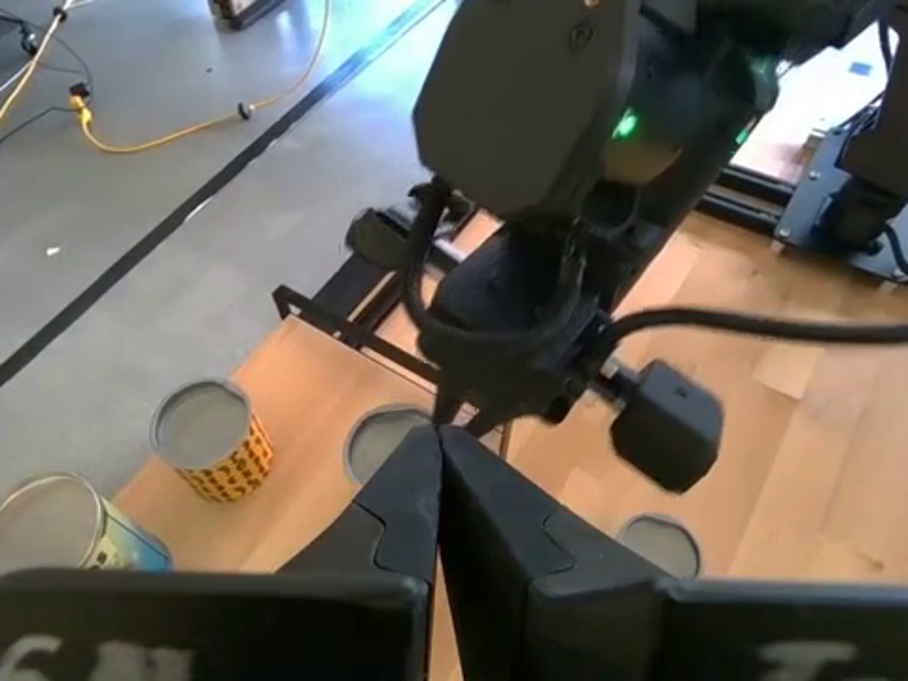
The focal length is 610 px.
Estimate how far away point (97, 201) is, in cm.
217.2
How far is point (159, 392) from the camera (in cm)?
167.2
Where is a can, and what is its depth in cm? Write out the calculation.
Pixel: (209, 436)
Opposite edges: (170, 393), (259, 483)
Size in pixels = √((259 − 170)² + (483 − 393)²) = 127 px
True size ≈ 8.3 cm
Distance from the camera = focal length × true size / size in pixels = 610 × 8.3 / 127 = 39.9 cm
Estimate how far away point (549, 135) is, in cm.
16.7
